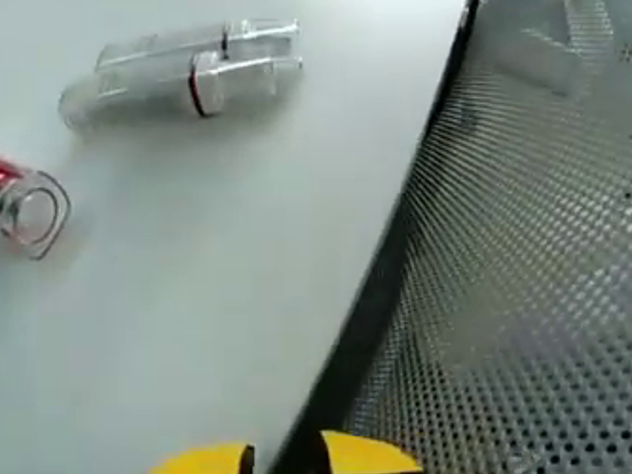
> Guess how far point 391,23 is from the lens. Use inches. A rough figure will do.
It's about 10 inches away.
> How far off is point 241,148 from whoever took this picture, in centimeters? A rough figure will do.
19 centimeters.
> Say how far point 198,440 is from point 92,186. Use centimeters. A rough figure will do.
That's roughly 14 centimeters.
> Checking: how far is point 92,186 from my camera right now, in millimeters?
Maybe 185 millimeters.
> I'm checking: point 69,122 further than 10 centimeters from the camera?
yes
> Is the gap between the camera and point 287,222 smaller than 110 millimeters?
no
